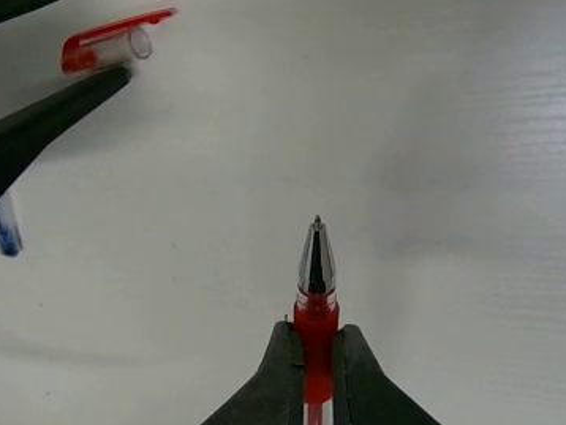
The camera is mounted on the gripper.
Q: distance between the red pen at (316,274) and the point at (299,237), in centimeters? Number only.
Answer:
11.3
Q: distance between the point at (158,27) and the point at (2,422), in centimeters? Number only.
Answer:
32.5
Q: distance between the point at (60,293) and the point at (22,198), in centimeters? Number only.
Answer:
5.6
